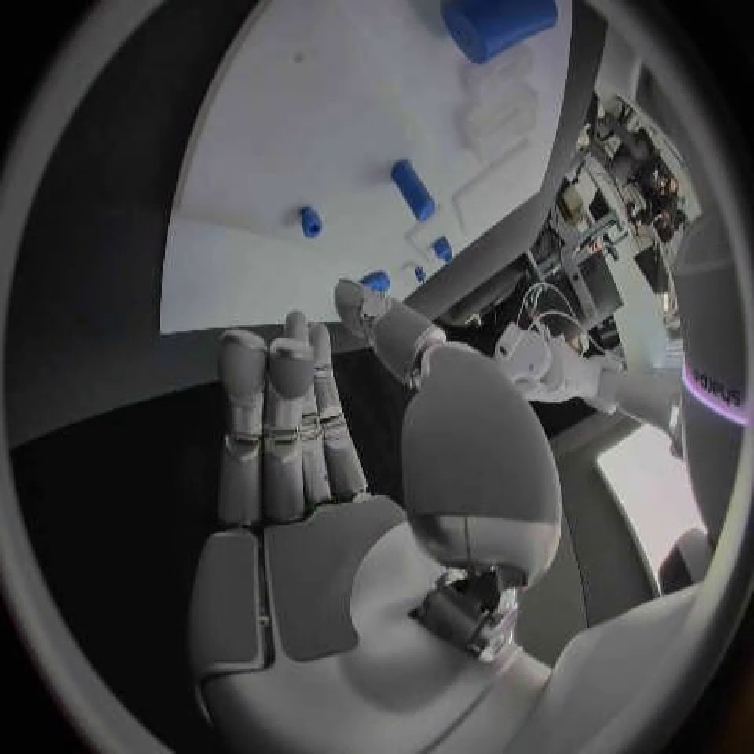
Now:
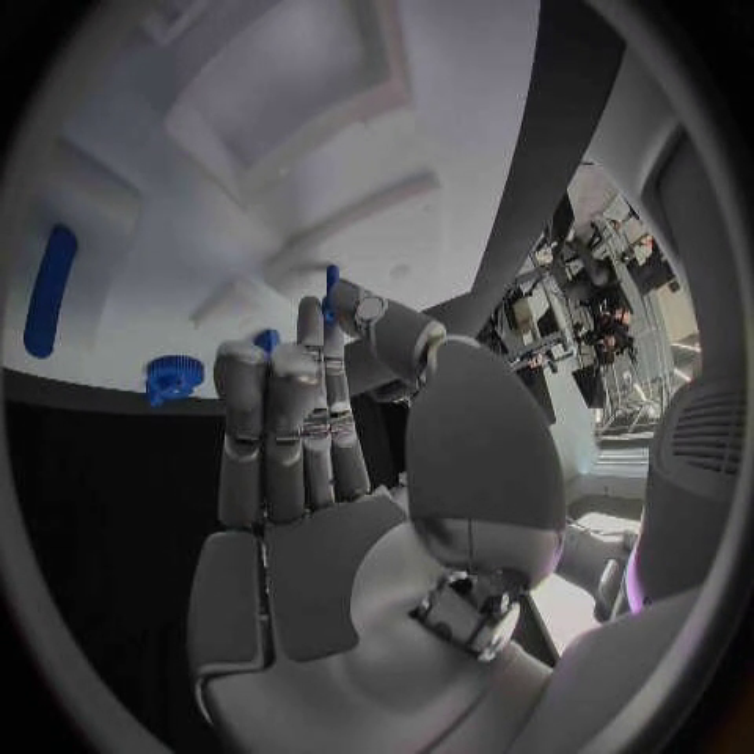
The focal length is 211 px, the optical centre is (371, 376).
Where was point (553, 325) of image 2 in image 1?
[605, 208]
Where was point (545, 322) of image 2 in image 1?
[597, 206]
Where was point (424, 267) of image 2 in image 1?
[518, 183]
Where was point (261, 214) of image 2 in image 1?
[467, 168]
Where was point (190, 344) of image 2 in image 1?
[392, 258]
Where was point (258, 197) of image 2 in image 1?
[470, 161]
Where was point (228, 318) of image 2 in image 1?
[425, 231]
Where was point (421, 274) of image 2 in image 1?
[516, 187]
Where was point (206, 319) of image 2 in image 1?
[414, 234]
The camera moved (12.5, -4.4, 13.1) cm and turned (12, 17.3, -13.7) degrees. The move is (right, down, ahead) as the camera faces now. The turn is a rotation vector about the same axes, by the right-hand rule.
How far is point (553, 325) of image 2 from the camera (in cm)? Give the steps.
In image 1: (605, 208)
Lens distortion: too large to triangulate
Depth ≈ 106.9 cm
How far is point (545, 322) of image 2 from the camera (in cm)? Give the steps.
In image 1: (597, 206)
Lens distortion: too large to triangulate
Depth ≈ 116.3 cm
